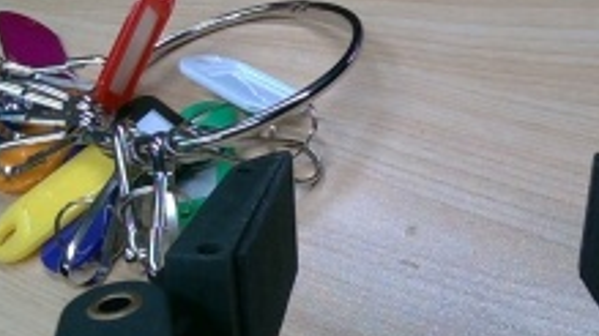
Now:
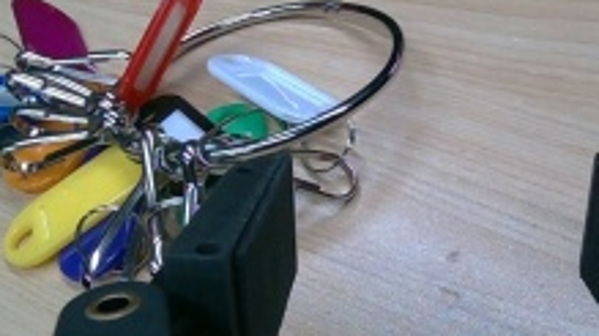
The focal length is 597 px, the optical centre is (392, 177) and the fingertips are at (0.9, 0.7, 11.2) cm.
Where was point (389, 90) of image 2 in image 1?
[348, 79]
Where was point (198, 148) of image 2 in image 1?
[166, 139]
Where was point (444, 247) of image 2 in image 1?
[404, 222]
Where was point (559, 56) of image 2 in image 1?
[514, 40]
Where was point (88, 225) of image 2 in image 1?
[67, 219]
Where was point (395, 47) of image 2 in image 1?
[354, 39]
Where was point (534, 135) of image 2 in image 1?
[489, 114]
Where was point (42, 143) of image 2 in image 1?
[22, 145]
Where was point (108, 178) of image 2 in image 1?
[87, 176]
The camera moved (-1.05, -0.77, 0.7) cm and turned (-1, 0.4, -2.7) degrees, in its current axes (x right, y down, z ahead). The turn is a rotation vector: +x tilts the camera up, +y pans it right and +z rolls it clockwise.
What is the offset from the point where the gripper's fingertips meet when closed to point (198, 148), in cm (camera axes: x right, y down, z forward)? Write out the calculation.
Same point in image 1: (166, 139)
Lens distortion: small
Corrected for the turn = (166, 139) rotated by (1, -0.4, 2.7) degrees = (163, 118)
Parallax in x = 163 - 198 = -35 px
Pixels from centre = 163 - 392 = -229 px
Depth = (focal length · move right - pixels from centre · move ahead) / parallax = (597 · (-1.05) - (-229) · 0.7) / (-35) = (-626.85 - (-160.3)) / (-35) = -466.55 / (-35) = 13.3 cm
Right of the camera = (x - centre x) · depth / focal length = (198 - 392) · 13.3 / 597 = -4.3 cm
Down from the camera = (y - centre y) · depth / focal length = (148 - 177) · 13.3 / 597 = -0.6 cm
Offset = (right, down, depth) - fingertips = (-4.3, -0.6, 13.3) - (0.9, 0.7, 11.2) = (-5.2, -1.3, 2.1) cm
Between the fingers? no
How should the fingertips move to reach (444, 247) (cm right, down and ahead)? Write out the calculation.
Same point in image 1: (404, 222)
Lens distortion: small
Corrected for the turn = (404, 222) rotated by (1, -0.4, 2.7) degrees = (398, 212)
Parallax in x = 398 - 444 = -46 px
Pixels from centre = 398 - 392 = 6 px
Depth = (focal length · move right - pixels from centre · move ahead) / parallax = (597 · (-1.05) - 6 · 0.7) / (-46) = (-626.85 - 4.2) / (-46) = -631.05 / (-46) = 13.7 cm
Right of the camera = (x - centre x) · depth / focal length = (444 - 392) · 13.7 / 597 = 1.2 cm
Down from the camera = (y - centre y) · depth / focal length = (247 - 177) · 13.7 / 597 = 1.6 cm
Offset = (right, down, depth) - fingertips = (1.2, 1.6, 13.7) - (0.9, 0.7, 11.2) = (0.3, 0.9, 2.5) cm
Between the fingers? no
